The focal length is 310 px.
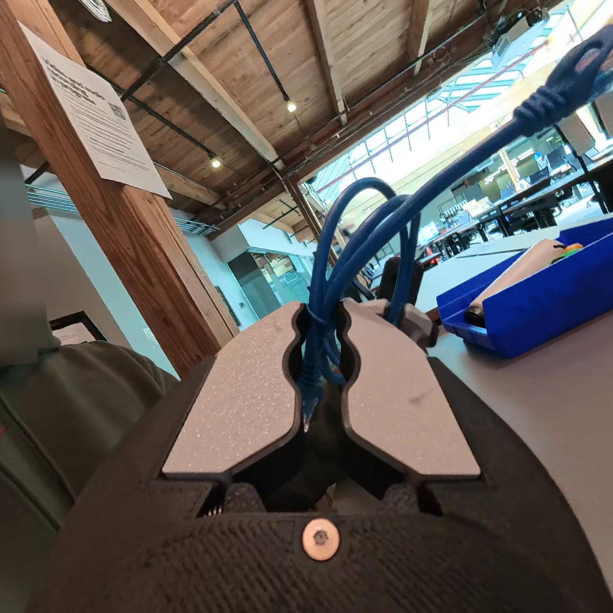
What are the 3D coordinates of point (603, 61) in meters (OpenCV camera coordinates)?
(0.080, -0.065, 0.083)

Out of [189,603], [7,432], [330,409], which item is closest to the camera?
[189,603]

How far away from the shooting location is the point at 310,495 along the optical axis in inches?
16.33

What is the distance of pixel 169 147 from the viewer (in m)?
4.077

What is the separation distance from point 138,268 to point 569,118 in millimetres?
3087

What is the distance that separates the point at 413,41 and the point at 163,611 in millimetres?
5880

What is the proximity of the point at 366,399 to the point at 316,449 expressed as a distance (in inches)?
14.87

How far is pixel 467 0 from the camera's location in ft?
14.203

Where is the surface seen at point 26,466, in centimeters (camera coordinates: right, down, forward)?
(-23.3, 13.6, 26.4)

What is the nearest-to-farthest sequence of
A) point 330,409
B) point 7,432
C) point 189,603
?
1. point 189,603
2. point 7,432
3. point 330,409

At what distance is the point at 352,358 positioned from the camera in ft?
0.312

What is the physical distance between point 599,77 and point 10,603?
1.262 feet

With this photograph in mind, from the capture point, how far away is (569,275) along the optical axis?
41.9cm

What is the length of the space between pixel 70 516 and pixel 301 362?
68mm

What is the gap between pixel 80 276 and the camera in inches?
123.41

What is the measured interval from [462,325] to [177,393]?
0.558 meters

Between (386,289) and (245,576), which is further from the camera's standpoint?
(386,289)

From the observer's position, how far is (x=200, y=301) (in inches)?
37.47

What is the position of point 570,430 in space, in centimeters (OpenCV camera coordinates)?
(24.5, 11.6, 26.8)

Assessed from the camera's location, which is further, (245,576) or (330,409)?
(330,409)

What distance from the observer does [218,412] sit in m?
0.076

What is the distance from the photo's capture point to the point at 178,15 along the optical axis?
2721 mm
